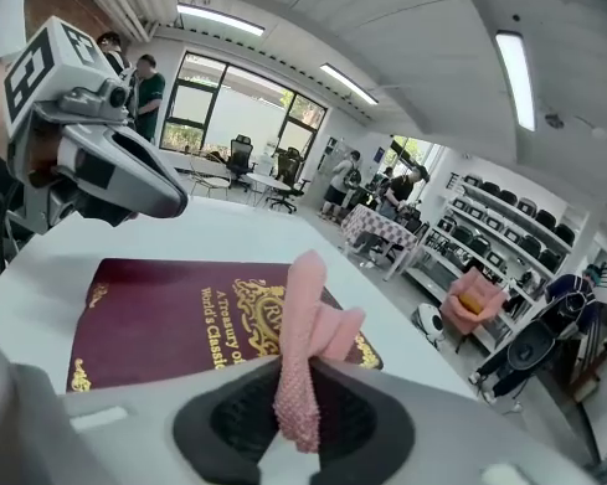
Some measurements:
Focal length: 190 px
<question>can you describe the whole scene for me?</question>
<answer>it's a bright indoor room with large windows, office chairs, shelves full of dark items and several people standing around. up close there's a white table with a maroon and gold book on it, and a gripper pinching some pink cloth. another gripper-like device with a black and white marker is at the upper left.</answer>
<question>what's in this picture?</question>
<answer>a gripper holds a piece of pink cloth over a maroon book on a white table, with a busy workspace and a few people in the background.</answer>
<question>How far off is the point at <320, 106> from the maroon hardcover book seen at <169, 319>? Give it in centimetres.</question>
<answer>574 cm</answer>
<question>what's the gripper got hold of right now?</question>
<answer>a piece of pink cloth</answer>
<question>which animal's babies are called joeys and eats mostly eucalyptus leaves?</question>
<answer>the koala</answer>
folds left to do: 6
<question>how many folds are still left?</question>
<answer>6 folds</answer>
